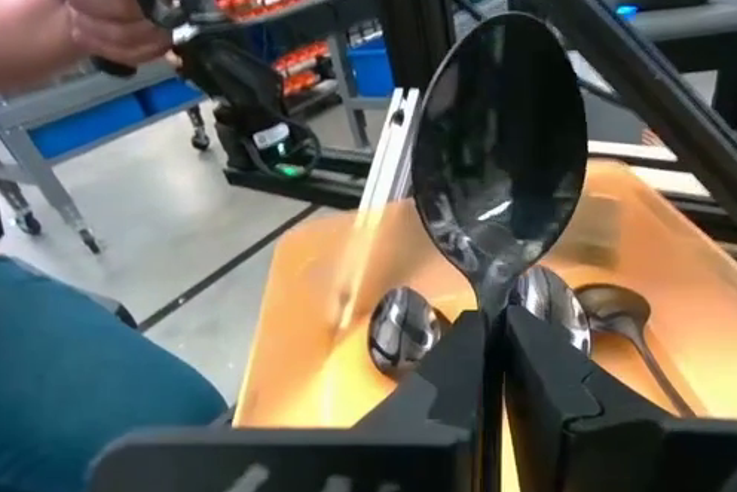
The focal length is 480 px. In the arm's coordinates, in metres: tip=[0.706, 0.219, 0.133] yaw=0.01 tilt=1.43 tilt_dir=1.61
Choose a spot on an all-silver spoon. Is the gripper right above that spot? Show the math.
All-silver spoon: pixel (501, 143)
Spot straight below the gripper: (484, 330)
Gap right in the image ≈ 0.010 m
Gap up in the image ≈ 0.024 m
Image right, in the arm's axes = (cos(yaw), sin(yaw)) = (cos(0.01), sin(0.01)) = (1.000, 0.010)
Image up, in the arm's axes = (-sin(yaw), cos(yaw)) = (-0.010, 1.000)
Move = gap right × image right + gap up × image up = 0.010 × (1.000, 0.010) + 0.024 × (-0.010, 1.000) = (0.010, 0.024) m
Target = tip + move = (0.706, 0.219) + (0.010, 0.024) = (0.716, 0.243) m
Length of the move = √(0.010² + 0.024²) = 0.026 m
Lined up (within 0.02 m)? 0.026 ≥ 0.02, so no
